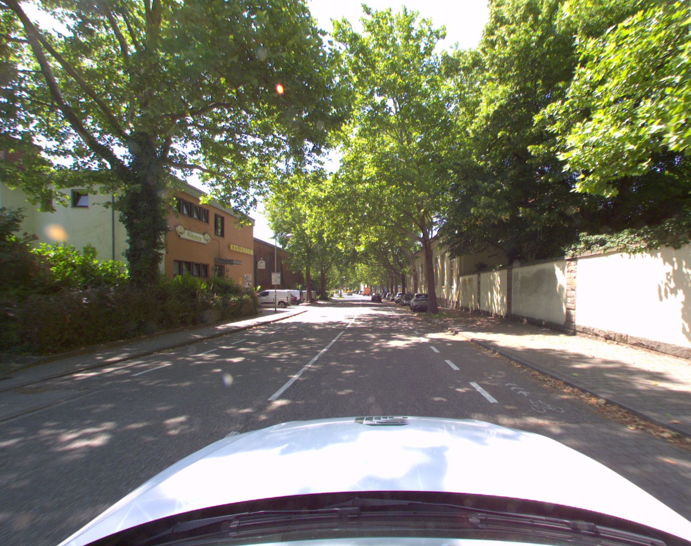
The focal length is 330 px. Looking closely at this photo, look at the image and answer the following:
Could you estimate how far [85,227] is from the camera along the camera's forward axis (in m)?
18.2

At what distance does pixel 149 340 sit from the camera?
10.6 metres

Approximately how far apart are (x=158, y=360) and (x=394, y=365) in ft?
18.1

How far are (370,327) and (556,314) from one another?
292 inches

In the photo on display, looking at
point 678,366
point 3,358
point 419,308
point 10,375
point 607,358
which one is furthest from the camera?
point 419,308

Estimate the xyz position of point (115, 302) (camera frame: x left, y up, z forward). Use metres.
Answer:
(6.51, -0.86, 10.01)

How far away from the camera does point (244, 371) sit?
664cm

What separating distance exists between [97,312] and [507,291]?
642 inches

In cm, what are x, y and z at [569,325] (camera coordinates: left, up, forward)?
(-760, -175, 1026)

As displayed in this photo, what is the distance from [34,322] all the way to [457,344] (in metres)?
10.4

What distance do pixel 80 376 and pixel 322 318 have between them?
1414 centimetres

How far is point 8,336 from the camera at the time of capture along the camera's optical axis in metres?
8.49

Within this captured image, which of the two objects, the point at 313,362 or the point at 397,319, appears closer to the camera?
the point at 313,362

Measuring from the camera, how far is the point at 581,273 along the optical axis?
973cm

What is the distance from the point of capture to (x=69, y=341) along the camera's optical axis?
29.3 ft

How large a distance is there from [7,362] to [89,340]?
1.55m

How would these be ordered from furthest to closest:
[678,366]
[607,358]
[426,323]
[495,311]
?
[495,311] → [426,323] → [607,358] → [678,366]

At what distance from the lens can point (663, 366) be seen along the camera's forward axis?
5.39m

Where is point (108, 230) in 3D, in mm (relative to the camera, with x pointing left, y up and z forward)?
(11845, 2051, 18014)

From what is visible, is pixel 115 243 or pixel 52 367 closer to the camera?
pixel 52 367

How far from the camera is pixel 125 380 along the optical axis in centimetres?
625

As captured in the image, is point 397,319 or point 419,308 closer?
point 397,319

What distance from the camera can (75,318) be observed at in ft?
28.8
